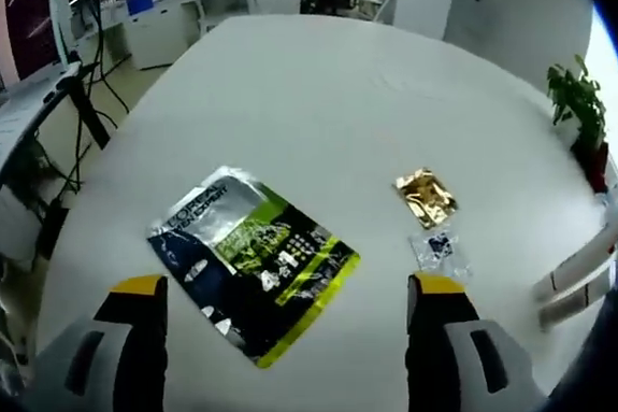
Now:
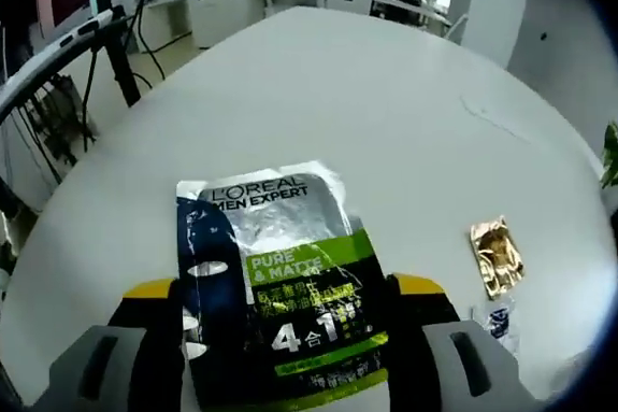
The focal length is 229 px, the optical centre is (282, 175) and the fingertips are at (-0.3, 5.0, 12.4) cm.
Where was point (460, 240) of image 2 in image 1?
[388, 191]
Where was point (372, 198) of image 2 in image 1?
[305, 178]
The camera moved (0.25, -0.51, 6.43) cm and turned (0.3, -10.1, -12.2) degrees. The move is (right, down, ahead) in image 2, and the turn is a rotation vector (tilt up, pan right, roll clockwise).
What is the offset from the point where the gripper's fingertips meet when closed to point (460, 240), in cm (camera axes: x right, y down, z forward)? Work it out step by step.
In image 1: (388, 191)
Lens distortion: too large to triangulate
Depth by eye: about 13.2 cm
Right of the camera: about 13.9 cm
Down from the camera: about 5.0 cm
Offset = (right, down, depth) - fingertips = (13.9, 5.0, 13.2) - (-0.3, 5.0, 12.4) = (14.2, 0.0, 0.8) cm
Between the fingers? no
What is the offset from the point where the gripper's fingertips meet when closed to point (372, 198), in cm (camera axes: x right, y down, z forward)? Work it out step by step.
In image 1: (305, 178)
Lens distortion: too large to triangulate
Depth by eye: about 16.2 cm
Right of the camera: about 6.8 cm
Down from the camera: about 1.7 cm
Offset = (right, down, depth) - fingertips = (6.8, 1.7, 16.2) - (-0.3, 5.0, 12.4) = (7.1, -3.3, 3.8) cm
Between the fingers? no
